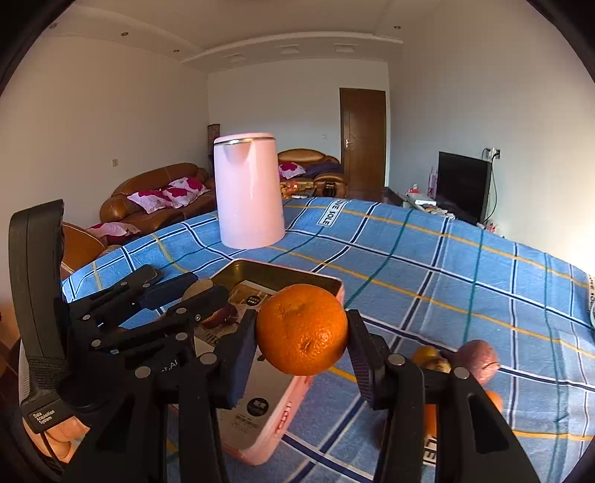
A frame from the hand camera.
Of point 303,115 and point 406,154, the camera is closer to point 406,154.
The segment joining point 293,136 and point 222,270 has a length of 4.193m.
In this image, point 293,136 is behind point 308,295 by roughly 3.722m.
The z-distance from the camera to point 222,270 is 0.275m.
The range from the camera to point 412,251 is 0.361m.
